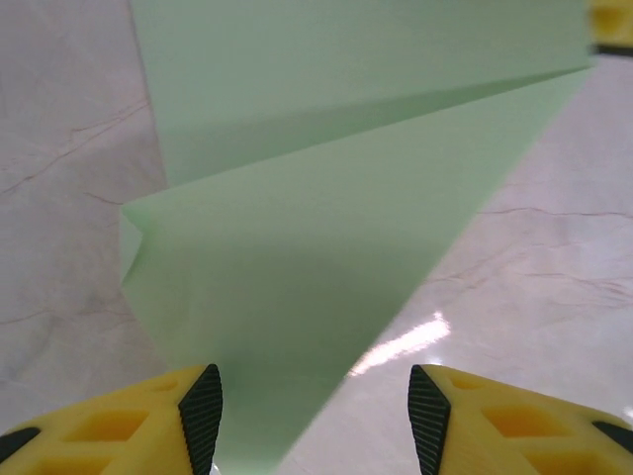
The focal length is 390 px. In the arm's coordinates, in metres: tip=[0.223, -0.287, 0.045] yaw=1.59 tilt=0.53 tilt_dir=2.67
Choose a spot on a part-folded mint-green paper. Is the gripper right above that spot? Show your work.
Part-folded mint-green paper: at (297, 277)
Going straight down, the gripper lands at: (291, 355)
Error right in the picture ≈ 0.001 m
Error up in the picture ≈ 0.024 m
Picture right, in the arm's axes = (cos(yaw), sin(yaw)) = (cos(1.59), sin(1.59)) = (-0.019, 1.000)
Picture up, in the arm's axes = (-sin(yaw), cos(yaw)) = (-1.000, -0.019)
Move = error right · picture right + error up · picture up = 0.001 · (-0.019, 1.000) + 0.024 · (-1.000, -0.019) = (-0.024, 0.001) m
New position = tip + move = (0.223, -0.287) + (-0.024, 0.001) = (0.199, -0.286) m
Length of the move = √((-0.024)² + 0.001²) = 0.024 m
Lined up (within 0.02 m)? 0.024 ≥ 0.02, so no
